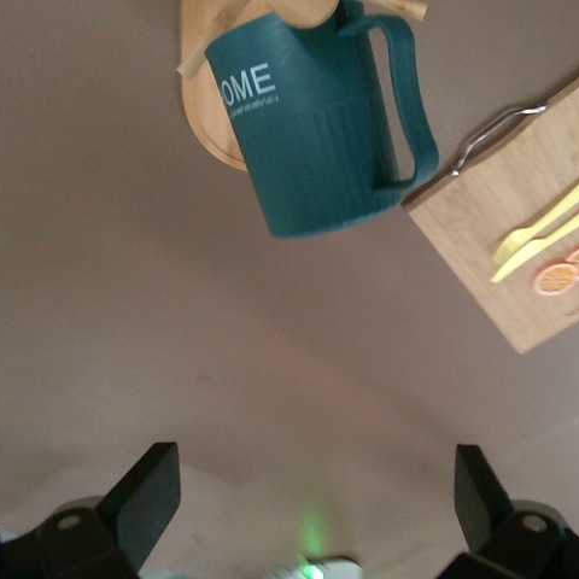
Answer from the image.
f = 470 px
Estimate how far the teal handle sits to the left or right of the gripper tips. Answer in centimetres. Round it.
right 3cm
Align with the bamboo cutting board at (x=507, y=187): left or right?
right
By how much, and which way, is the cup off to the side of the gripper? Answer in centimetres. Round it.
left 1cm
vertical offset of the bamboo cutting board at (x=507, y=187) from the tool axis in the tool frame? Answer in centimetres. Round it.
up 15cm
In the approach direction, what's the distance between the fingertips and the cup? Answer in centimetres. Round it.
5cm
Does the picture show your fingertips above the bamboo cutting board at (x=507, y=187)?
no
